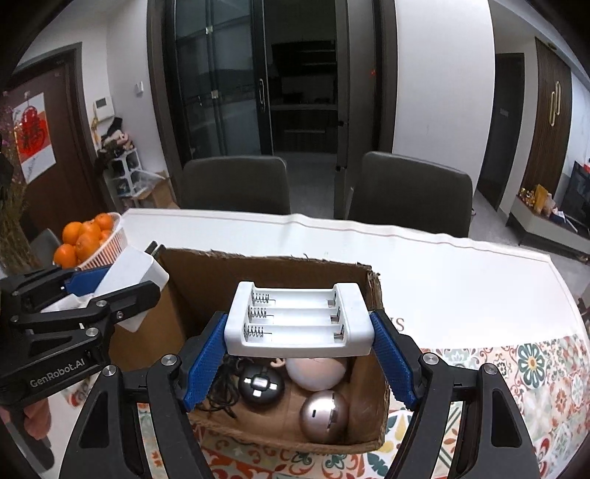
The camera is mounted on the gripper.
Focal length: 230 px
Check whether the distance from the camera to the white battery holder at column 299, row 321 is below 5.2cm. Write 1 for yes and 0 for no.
0
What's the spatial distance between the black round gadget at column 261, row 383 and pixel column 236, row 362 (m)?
0.052
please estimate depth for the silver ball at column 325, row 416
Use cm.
18.3
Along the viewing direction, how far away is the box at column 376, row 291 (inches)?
6.6
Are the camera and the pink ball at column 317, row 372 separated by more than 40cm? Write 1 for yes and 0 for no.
0
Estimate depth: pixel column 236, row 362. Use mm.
254
